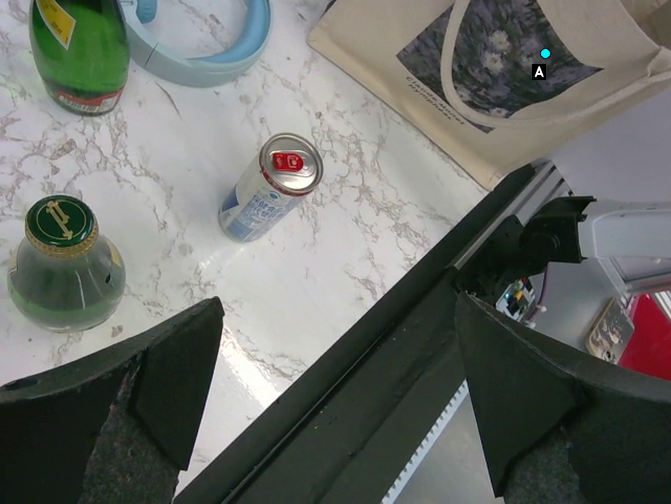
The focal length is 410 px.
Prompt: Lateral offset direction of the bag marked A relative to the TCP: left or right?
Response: right

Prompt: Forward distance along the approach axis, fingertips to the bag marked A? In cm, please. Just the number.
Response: 33.6

